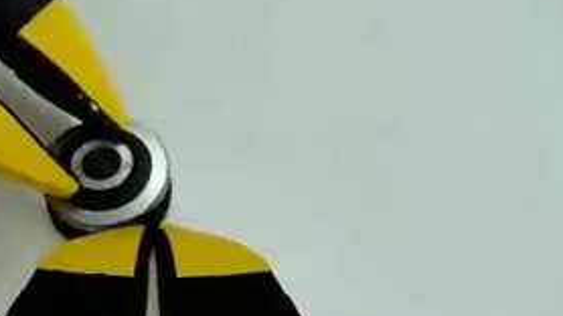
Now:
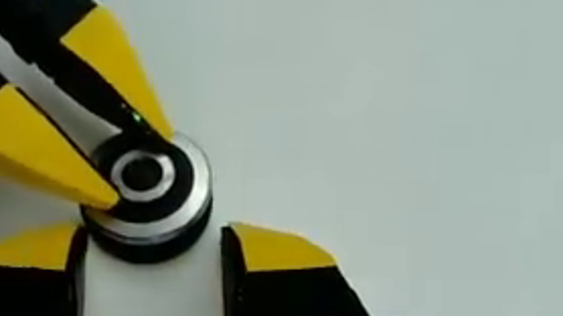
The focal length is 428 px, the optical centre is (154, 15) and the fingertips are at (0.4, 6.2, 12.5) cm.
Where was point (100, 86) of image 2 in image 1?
[58, 77]
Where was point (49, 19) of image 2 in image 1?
[9, 11]
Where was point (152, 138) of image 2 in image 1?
[111, 128]
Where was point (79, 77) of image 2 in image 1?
[38, 69]
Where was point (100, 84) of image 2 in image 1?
[58, 75]
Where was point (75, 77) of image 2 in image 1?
[34, 69]
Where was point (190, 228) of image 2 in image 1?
[147, 215]
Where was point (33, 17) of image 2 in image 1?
out of view
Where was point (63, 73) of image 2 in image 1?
[23, 65]
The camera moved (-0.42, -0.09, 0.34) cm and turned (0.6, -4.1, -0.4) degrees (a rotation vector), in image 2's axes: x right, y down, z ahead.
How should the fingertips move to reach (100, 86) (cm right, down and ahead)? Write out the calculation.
In image 1: (58, 77)
Lens distortion: too large to triangulate
Depth ≈ 13.6 cm
Right of the camera = (x - centre x) × depth / focal length = (100 - 154) × 13.6 / 428 = -1.7 cm
Down from the camera = (y - centre y) × depth / focal length = (86 - 15) × 13.6 / 428 = 2.3 cm
Offset = (right, down, depth) - fingertips = (-1.7, 2.3, 13.6) - (0.4, 6.2, 12.5) = (-2.1, -3.9, 1.1) cm
Between the fingers? no
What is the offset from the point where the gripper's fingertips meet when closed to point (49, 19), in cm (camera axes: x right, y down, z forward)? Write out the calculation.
In image 1: (9, 11)
Lens distortion: small
Corrected for the turn = (9, 11) rotated by (-0.6, 4.1, 0.4) degrees = (42, 15)
Shift in x = 42 - 49 = -7 px, too small to triangulate
Depth ≈ 13.4 cm
Right of the camera = (x - centre x) × depth / focal length = (49 - 154) × 13.4 / 428 = -3.3 cm
Down from the camera = (y - centre y) × depth / focal length = (19 - 15) × 13.4 / 428 = 0.1 cm
Offset = (right, down, depth) - fingertips = (-3.3, 0.1, 13.4) - (0.4, 6.2, 12.5) = (-3.7, -6.1, 0.9) cm
Between the fingers? no
